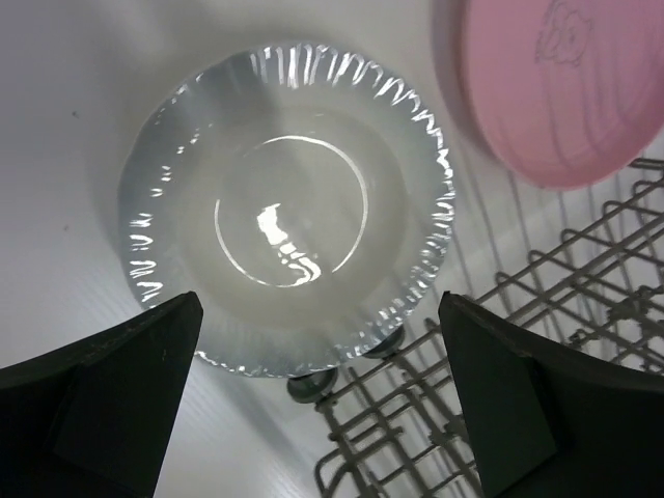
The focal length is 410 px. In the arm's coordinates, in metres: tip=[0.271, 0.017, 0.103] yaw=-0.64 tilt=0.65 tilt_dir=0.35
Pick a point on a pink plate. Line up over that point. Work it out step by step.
Pink plate: pixel (560, 84)
Spot straight below the gripper: (258, 228)
Offset right in the picture ≈ 0.214 m
Offset up in the picture ≈ 0.079 m
Picture right, in the arm's axes = (cos(yaw), sin(yaw)) = (cos(-0.64), sin(-0.64)) = (0.802, -0.597)
Picture up, in the arm's axes = (-sin(yaw), cos(yaw)) = (0.597, 0.802)
Move = offset right × picture right + offset up × picture up = 0.214 × (0.802, -0.597) + 0.079 × (0.597, 0.802) = (0.219, -0.064) m
Goal = tip + move = (0.271, 0.017) + (0.219, -0.064) = (0.490, -0.047) m
Distance to move = √(0.219² + (-0.064)²) = 0.228 m
Lined up before moving (within 0.02 m)? 0.228 ≥ 0.02, so no
